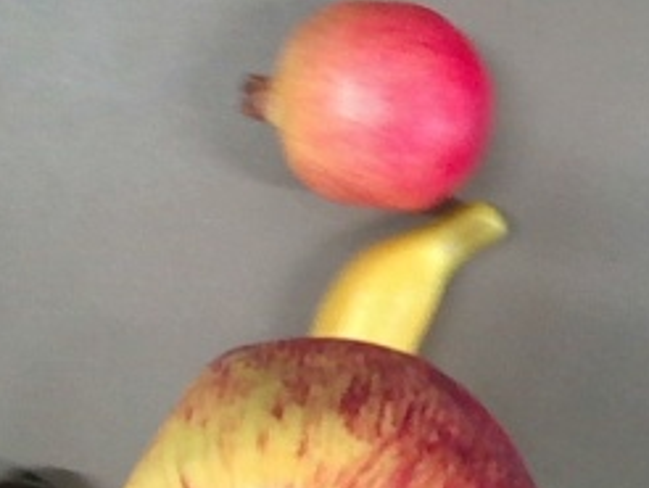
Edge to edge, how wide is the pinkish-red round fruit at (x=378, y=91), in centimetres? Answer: 7.8 cm, roughly.
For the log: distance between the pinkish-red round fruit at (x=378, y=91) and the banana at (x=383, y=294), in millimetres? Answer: 82 mm or so.
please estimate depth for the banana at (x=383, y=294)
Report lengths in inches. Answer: 14.8 in from the camera.
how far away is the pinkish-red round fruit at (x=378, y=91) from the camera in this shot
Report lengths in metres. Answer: The pinkish-red round fruit at (x=378, y=91) sits about 0.331 m away.
